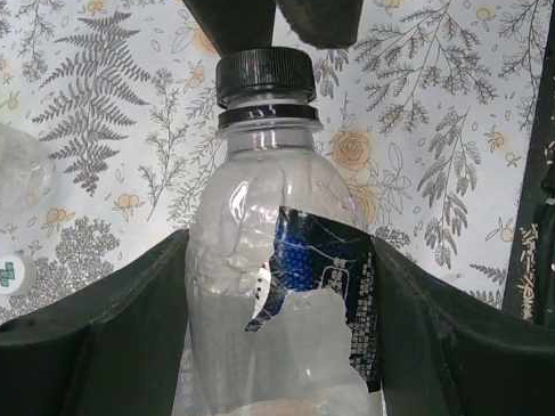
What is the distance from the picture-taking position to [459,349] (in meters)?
0.073

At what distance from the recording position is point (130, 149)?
343mm

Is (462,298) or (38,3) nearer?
(462,298)

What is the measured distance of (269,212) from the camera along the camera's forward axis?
112mm

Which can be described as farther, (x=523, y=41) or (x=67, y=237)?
(x=67, y=237)

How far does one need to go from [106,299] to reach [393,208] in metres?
0.237

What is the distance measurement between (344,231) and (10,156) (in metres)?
0.282

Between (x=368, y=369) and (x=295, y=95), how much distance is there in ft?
0.249

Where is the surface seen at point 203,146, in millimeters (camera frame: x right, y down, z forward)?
(-55, -46, 333)

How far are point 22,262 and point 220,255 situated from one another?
0.277 m

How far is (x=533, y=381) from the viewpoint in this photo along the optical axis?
0.168ft

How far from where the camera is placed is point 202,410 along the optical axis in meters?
0.119

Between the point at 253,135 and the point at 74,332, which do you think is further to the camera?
the point at 253,135

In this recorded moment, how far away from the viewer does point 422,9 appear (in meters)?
0.322

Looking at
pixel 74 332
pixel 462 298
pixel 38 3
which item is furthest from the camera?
pixel 38 3

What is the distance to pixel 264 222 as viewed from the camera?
4.36 inches

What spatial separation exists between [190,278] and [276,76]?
2.32 inches

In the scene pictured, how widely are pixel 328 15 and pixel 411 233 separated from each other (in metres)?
0.220

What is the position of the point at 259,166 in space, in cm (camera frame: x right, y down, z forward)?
(-0.5, -1.1, 11.8)

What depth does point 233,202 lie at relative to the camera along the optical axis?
0.383 feet

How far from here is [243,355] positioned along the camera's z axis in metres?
0.108

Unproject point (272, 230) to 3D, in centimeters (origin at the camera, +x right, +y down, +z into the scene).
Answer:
(-0.1, 0.5, 10.9)

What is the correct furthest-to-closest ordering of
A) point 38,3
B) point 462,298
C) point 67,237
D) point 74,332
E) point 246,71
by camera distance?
point 38,3, point 67,237, point 246,71, point 462,298, point 74,332
